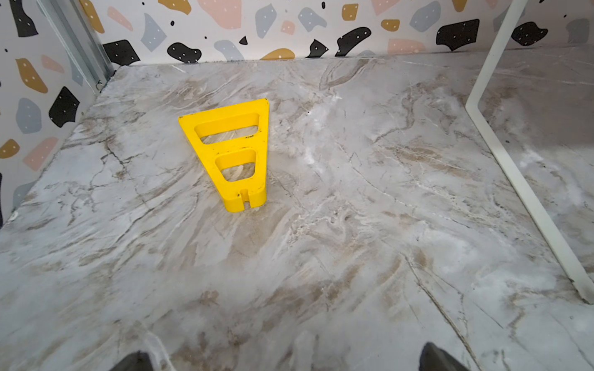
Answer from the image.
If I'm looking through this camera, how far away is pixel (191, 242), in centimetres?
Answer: Its depth is about 20.9 cm.
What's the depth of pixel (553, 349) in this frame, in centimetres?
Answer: About 15.9 cm.
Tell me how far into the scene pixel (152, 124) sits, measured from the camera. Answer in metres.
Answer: The camera is 0.310 m from pixel (152, 124).
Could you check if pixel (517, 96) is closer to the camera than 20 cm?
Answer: No.
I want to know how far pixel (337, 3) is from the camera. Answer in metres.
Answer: About 0.397 m.
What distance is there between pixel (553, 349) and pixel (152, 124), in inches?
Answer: About 14.7 in apart.
